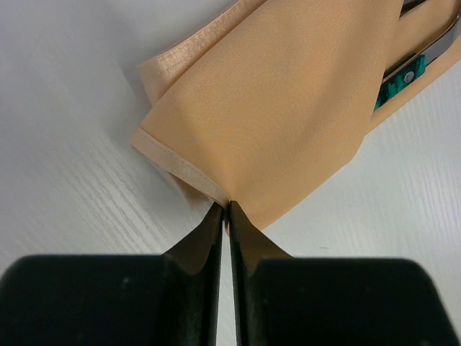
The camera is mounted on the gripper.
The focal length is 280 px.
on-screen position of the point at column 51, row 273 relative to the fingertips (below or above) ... Below
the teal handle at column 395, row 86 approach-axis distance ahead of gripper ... 6 centimetres
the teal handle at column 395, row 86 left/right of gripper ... Right
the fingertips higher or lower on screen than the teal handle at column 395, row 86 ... Lower
